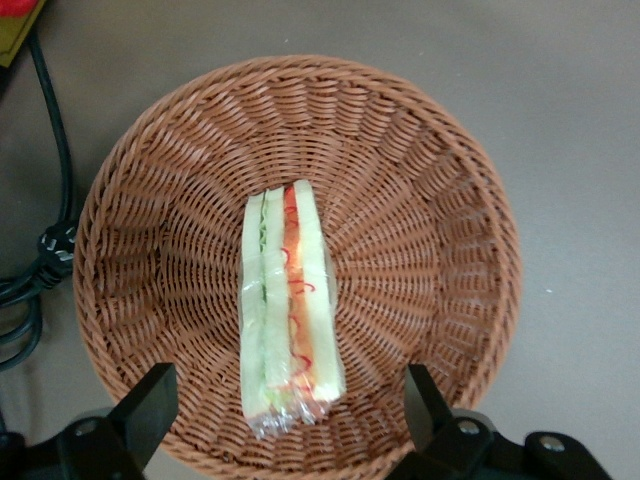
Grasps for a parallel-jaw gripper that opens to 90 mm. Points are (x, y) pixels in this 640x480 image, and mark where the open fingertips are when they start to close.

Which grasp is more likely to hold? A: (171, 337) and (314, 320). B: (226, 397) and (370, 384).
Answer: B

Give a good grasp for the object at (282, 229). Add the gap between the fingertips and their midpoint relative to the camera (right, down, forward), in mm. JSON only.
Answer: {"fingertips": [[226, 327], [357, 381]], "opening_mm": 78, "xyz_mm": [-17, 60, 212]}

